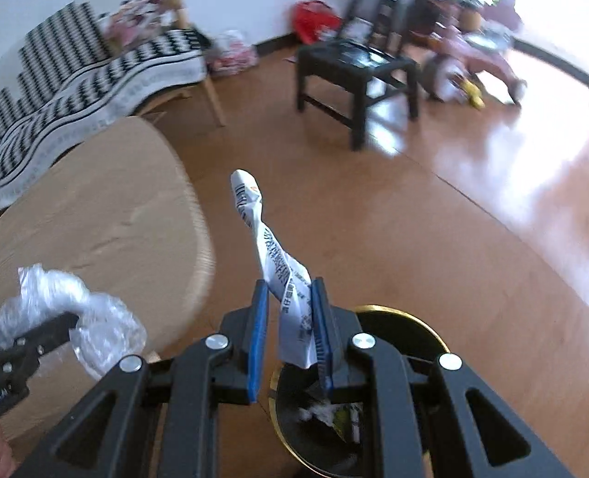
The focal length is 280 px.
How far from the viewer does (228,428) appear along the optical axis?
515 mm

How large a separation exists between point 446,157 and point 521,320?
606mm

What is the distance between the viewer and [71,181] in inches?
14.74

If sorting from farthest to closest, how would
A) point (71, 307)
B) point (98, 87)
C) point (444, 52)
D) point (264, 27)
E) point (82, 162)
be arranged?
point (264, 27) → point (444, 52) → point (98, 87) → point (82, 162) → point (71, 307)

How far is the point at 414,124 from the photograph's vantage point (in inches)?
39.13

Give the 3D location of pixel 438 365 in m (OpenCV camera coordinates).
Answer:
(0.041, 0.036, 0.067)

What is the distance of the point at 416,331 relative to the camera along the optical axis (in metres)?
0.35

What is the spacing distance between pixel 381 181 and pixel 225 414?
2.562 feet

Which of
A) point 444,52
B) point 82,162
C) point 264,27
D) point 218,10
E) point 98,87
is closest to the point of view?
point 82,162

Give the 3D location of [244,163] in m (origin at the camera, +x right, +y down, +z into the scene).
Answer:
(-0.185, -0.279, 1.005)

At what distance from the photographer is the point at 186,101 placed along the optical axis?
1.48 m

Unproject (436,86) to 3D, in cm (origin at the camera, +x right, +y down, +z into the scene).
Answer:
(62.4, -65.2, 98.4)

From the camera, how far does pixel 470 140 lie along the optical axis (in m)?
0.90

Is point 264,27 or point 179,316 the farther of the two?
point 264,27

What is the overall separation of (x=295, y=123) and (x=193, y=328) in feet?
2.88

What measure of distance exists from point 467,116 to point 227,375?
134.0cm

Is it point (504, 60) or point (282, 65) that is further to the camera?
point (282, 65)

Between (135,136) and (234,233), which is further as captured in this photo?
(234,233)

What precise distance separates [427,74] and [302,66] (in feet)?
1.82

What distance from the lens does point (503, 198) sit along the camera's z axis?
727 mm

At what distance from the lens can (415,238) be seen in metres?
0.71

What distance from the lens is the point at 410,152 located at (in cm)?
90.3

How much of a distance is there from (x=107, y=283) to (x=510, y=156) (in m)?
1.24
